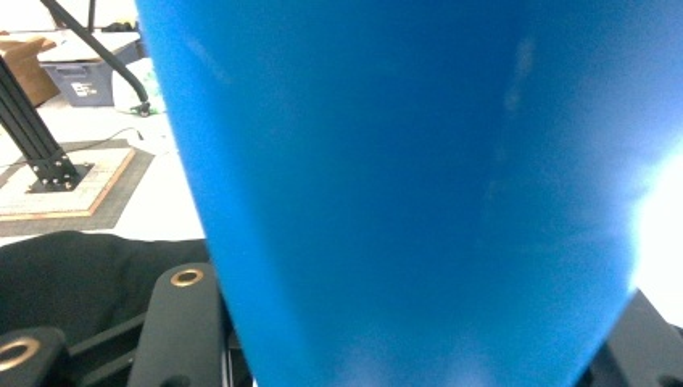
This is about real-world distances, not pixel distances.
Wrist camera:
- direct distance point (71, 183)–point (39, 184): 0.2 m
- depth reading for point (49, 189): 2.0 m
- point (71, 183) depth from viewpoint: 2.1 m
- camera-to-point (34, 145) distance: 2.0 m
